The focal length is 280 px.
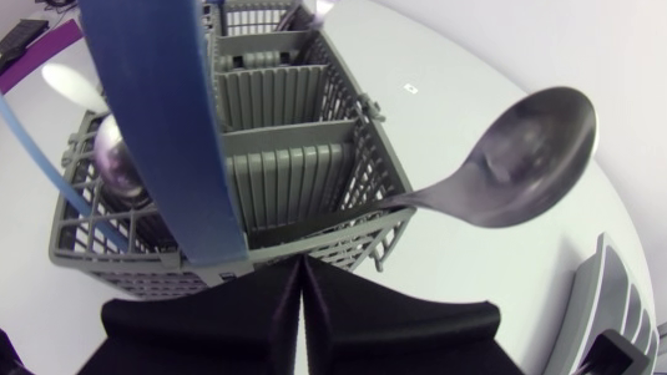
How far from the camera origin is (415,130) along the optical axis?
31.2 cm

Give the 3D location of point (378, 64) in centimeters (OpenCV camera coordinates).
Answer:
(6.8, -17.8, 38.2)

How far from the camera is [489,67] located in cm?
47.0

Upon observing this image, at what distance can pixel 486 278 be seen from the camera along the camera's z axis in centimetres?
22.4

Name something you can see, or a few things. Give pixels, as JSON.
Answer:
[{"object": "metal spoon", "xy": [527, 163]}]

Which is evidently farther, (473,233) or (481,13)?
(481,13)

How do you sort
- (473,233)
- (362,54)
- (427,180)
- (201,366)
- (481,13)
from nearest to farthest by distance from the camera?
(201,366) < (473,233) < (427,180) < (362,54) < (481,13)

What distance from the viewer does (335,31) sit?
0.422 m

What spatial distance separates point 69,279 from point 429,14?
726 millimetres

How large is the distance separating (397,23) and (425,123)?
30.8 centimetres

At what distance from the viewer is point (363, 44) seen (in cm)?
41.0

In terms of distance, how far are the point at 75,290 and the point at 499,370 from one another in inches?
10.64

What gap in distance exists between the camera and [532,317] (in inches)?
8.19

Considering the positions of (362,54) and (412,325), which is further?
(362,54)

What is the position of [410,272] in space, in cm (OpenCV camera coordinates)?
(6.4, 6.8, 21.8)

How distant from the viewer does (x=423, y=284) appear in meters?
0.213

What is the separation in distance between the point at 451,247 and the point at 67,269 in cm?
34.3

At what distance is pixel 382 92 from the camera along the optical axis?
34.1cm
